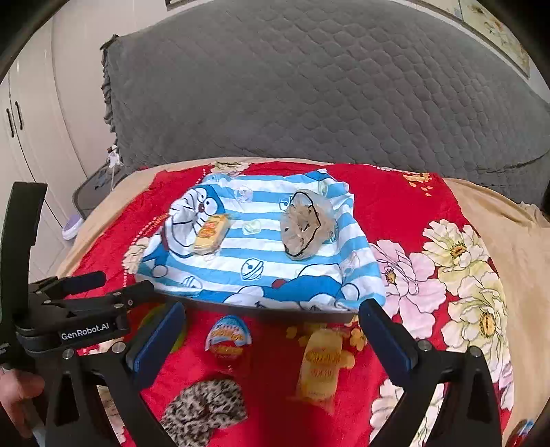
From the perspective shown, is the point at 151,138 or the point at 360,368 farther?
the point at 151,138

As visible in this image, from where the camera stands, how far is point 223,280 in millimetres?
301

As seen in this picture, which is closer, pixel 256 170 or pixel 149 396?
pixel 149 396

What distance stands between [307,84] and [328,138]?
6.54 inches

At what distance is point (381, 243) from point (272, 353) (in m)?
0.232

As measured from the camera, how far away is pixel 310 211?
30.6cm

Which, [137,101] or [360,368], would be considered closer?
[360,368]

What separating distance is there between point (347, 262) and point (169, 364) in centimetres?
27.0

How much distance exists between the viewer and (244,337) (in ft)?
0.725

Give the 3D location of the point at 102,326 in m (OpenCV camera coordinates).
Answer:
(-0.100, 0.050, 0.086)

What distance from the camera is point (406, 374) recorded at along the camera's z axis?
0.187ft

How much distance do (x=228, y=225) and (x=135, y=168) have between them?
611 millimetres

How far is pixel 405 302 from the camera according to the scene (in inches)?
8.93

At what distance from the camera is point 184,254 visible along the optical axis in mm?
342

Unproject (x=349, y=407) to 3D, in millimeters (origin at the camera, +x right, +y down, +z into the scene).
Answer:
(81, 177, 160)

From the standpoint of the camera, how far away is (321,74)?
41.7cm

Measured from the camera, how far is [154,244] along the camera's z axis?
303 mm
